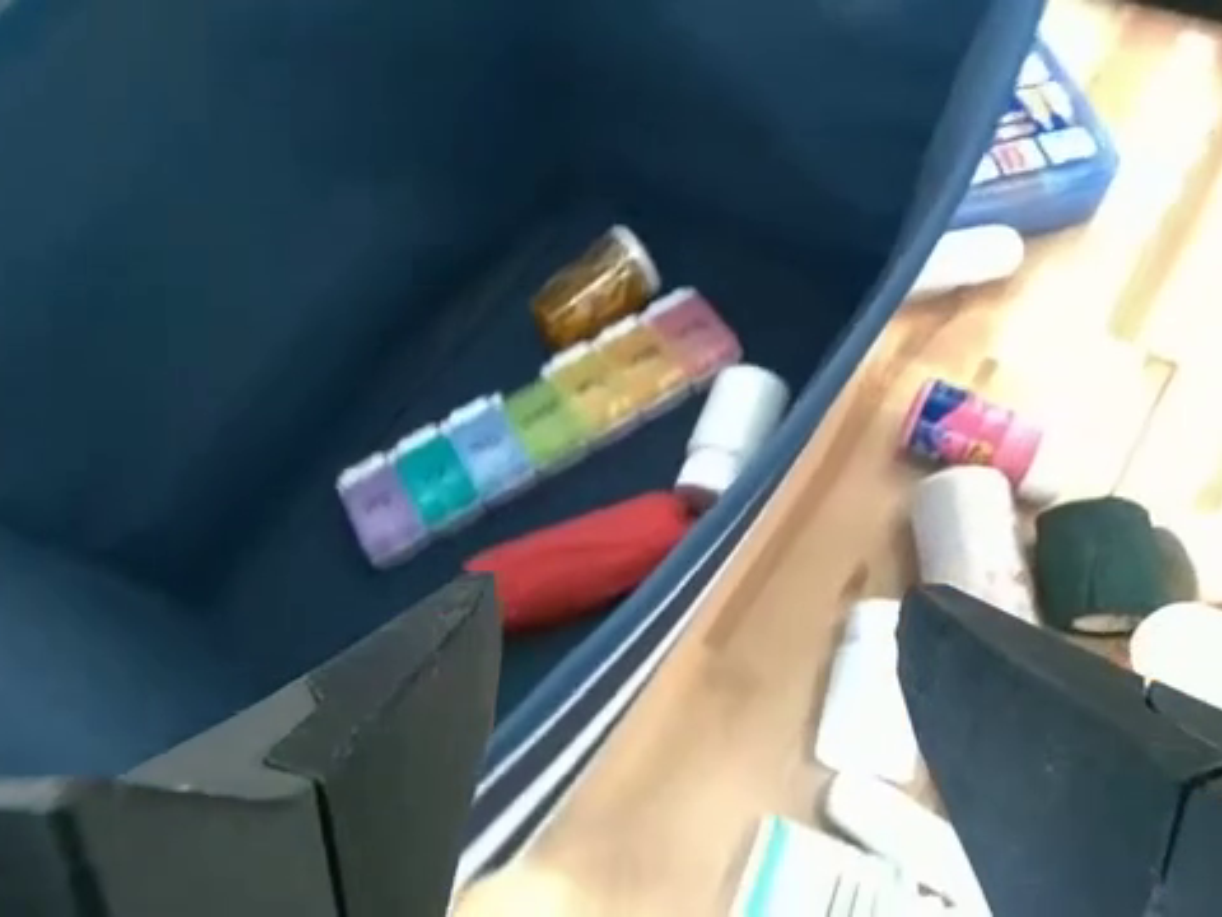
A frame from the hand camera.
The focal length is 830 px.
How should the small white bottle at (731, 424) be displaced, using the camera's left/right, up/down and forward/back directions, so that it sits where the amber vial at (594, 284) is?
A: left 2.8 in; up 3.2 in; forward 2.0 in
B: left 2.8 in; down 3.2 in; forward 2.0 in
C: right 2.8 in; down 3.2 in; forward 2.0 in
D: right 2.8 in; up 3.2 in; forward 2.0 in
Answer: A
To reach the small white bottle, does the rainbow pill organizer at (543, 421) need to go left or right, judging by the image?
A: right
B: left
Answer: A
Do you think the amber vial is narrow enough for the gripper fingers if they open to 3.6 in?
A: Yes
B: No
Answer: A
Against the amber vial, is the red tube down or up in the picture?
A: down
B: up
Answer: A
